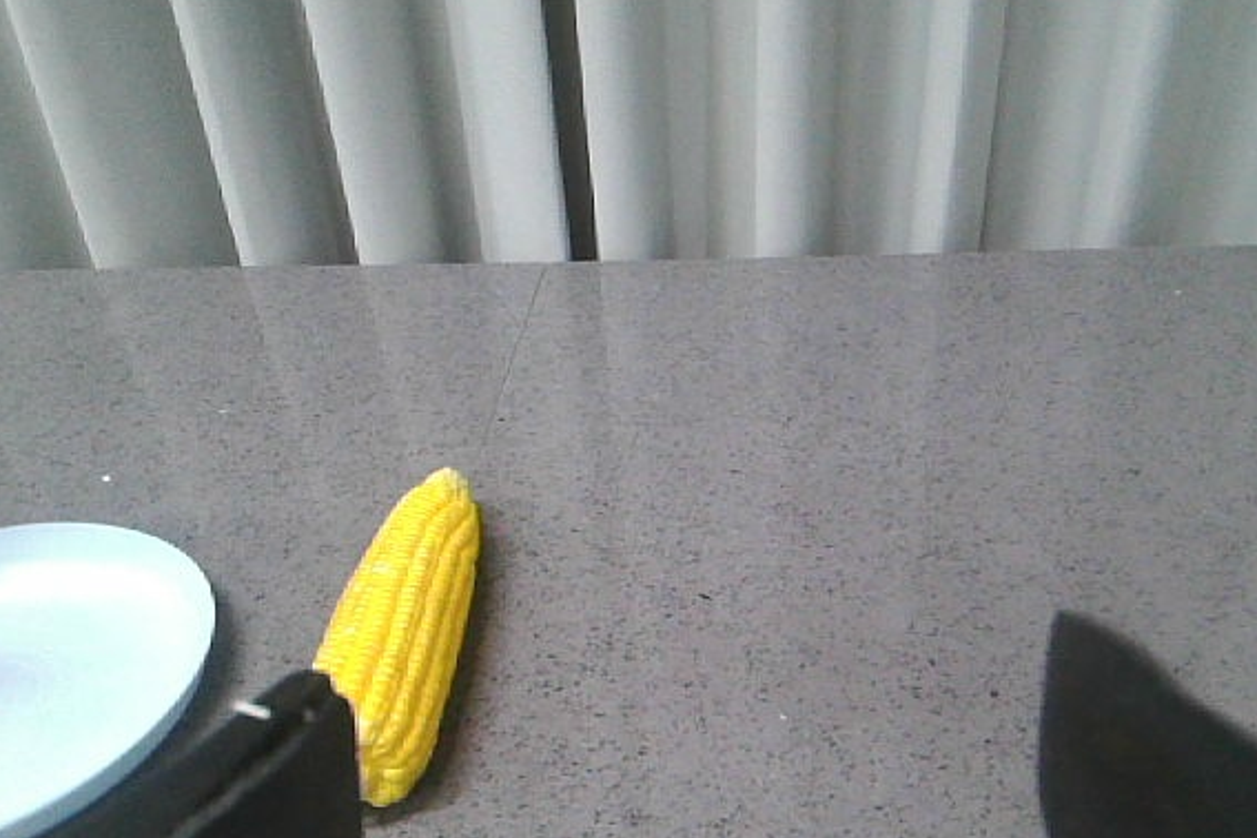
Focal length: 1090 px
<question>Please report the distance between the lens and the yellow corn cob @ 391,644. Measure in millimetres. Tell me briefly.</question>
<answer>Around 395 mm.</answer>
